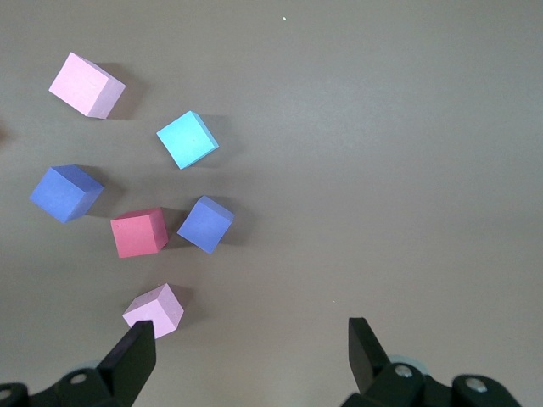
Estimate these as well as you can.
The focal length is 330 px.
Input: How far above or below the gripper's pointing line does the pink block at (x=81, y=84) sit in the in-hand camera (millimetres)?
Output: 191 mm up
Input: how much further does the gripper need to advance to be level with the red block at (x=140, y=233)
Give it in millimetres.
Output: 325 mm
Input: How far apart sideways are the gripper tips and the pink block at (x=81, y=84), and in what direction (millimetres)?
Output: 248 mm to the left
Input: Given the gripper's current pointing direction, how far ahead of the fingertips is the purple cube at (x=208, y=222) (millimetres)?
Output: 324 mm
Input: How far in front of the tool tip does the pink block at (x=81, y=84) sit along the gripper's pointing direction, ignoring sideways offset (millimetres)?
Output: 307 mm
